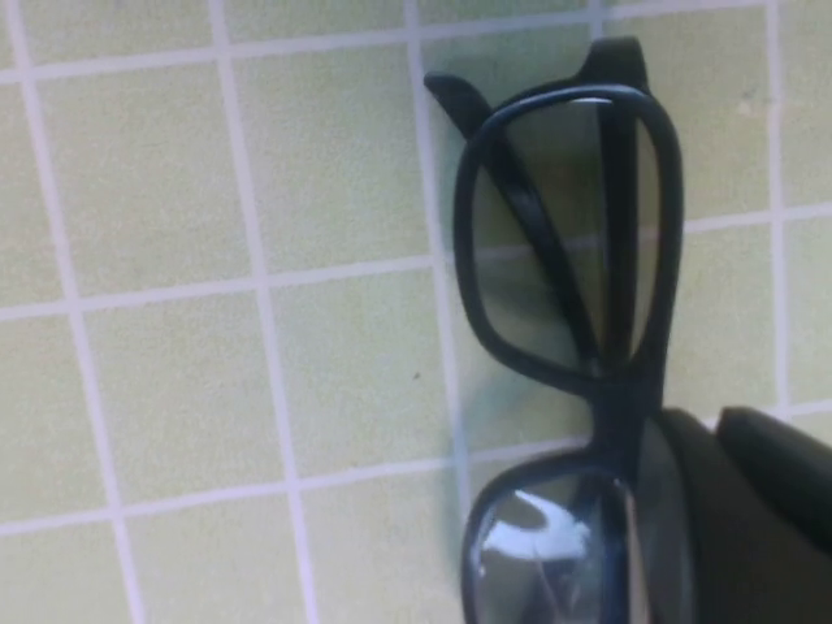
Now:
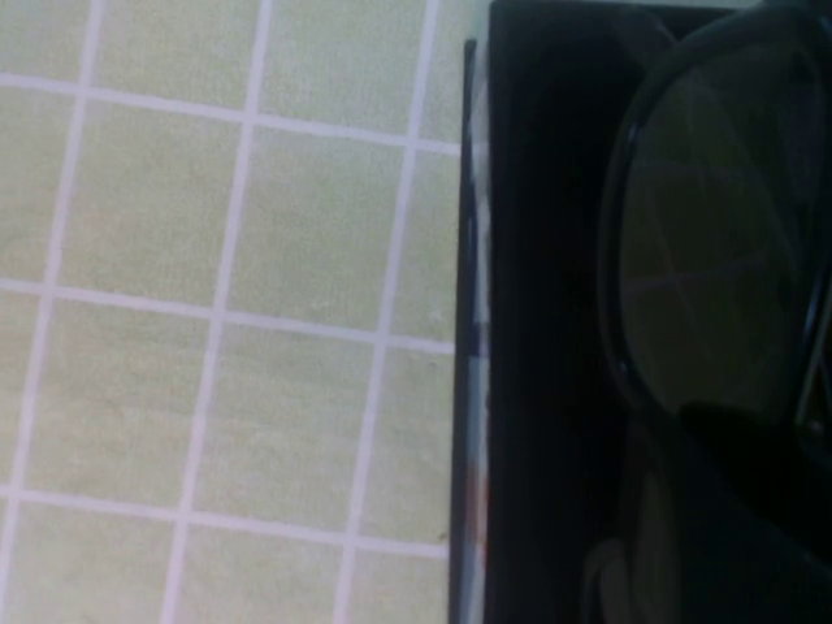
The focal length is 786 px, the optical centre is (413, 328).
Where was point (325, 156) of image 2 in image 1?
out of view
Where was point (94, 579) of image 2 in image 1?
out of view
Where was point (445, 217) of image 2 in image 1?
out of view
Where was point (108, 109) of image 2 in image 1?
out of view
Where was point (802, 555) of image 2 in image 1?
on the gripper
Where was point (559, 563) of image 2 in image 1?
out of view
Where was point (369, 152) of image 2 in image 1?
out of view
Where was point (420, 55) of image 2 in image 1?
out of view
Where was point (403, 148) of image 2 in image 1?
out of view
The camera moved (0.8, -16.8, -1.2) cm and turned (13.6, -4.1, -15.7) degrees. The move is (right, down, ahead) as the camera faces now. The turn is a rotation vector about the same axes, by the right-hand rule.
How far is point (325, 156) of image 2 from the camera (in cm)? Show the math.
In image 1: out of view, so can't triangulate
Depth ≈ 20.0 cm
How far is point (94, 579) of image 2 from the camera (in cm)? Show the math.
In image 1: out of view, so can't triangulate
Depth ≈ 19.4 cm
